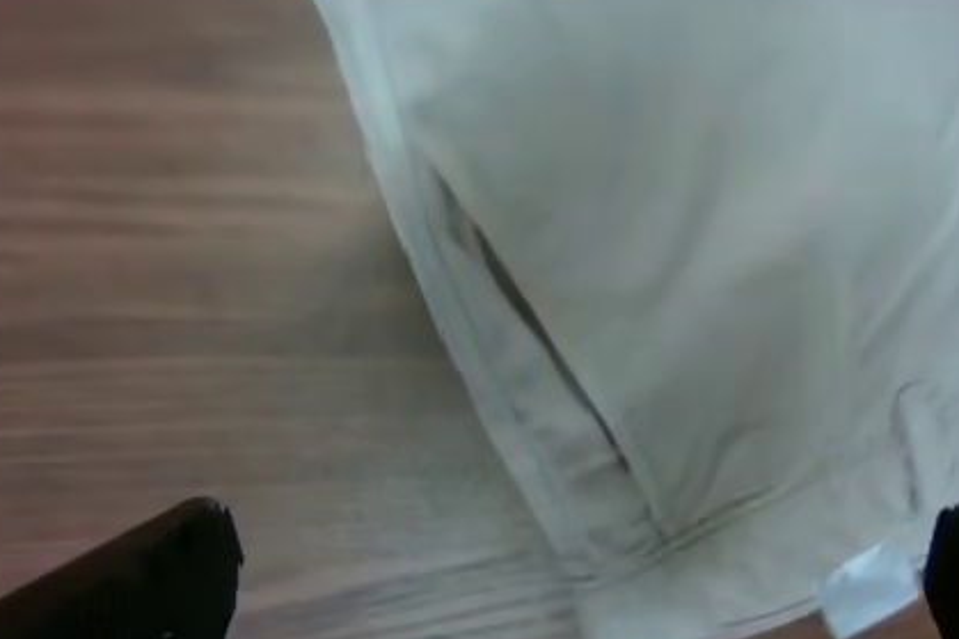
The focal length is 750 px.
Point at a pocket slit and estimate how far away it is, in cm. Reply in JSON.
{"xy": [506, 285], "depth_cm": 24.0}
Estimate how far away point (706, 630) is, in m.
0.27
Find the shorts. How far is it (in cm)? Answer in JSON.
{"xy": [818, 159], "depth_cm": 24.3}
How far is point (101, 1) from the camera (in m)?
0.21
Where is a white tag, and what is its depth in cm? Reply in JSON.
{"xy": [861, 592], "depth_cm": 27.7}
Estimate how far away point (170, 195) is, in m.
0.22
